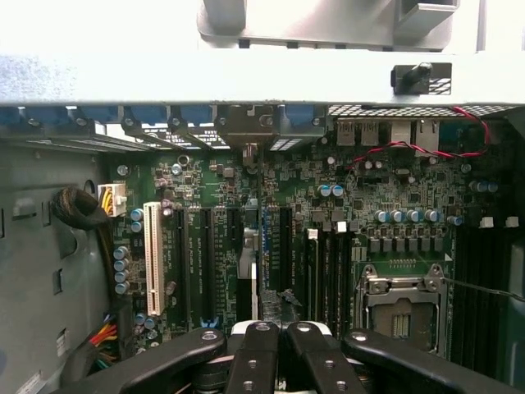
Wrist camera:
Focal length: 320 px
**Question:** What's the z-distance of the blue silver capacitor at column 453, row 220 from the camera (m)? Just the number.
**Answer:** 0.254

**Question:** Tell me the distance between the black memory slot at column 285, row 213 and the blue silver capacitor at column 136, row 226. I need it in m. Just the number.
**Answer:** 0.114

